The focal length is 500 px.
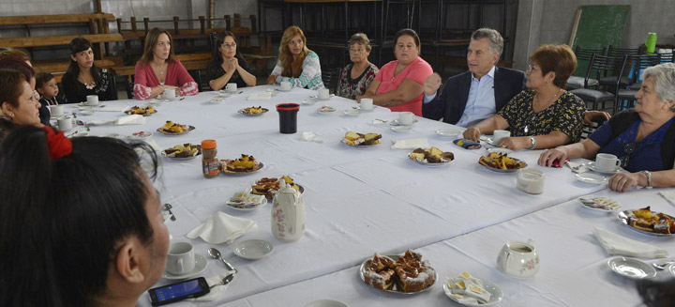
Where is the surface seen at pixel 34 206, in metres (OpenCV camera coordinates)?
(-0.42, 0.07, 0.70)

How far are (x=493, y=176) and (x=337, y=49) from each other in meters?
6.95

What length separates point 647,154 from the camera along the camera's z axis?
2.24 m

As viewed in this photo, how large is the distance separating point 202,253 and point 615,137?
1999 mm

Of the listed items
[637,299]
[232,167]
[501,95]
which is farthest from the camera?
[501,95]

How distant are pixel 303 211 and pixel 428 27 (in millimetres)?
9237

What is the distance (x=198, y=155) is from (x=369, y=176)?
840mm

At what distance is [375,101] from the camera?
13.2ft

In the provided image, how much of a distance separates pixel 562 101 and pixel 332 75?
102 inches

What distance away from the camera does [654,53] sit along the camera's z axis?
6250mm

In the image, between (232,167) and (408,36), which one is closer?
(232,167)

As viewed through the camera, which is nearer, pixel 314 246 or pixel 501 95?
pixel 314 246

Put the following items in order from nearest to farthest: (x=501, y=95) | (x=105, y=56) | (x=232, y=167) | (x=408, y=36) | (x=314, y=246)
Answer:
(x=314, y=246), (x=232, y=167), (x=501, y=95), (x=408, y=36), (x=105, y=56)

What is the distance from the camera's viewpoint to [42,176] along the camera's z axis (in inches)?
27.6

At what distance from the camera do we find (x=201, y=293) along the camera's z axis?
120cm

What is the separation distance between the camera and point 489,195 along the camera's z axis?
6.01 ft

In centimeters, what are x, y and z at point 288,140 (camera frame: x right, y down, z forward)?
(-26, -7, 264)

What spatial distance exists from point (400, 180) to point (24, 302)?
1.46 metres

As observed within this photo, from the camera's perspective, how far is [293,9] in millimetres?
9828

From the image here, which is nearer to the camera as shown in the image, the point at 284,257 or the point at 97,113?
the point at 284,257

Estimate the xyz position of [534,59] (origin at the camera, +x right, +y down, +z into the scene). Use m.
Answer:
(1.10, -0.52, 2.77)

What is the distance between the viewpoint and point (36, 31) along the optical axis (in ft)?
26.0

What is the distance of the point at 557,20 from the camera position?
315 inches
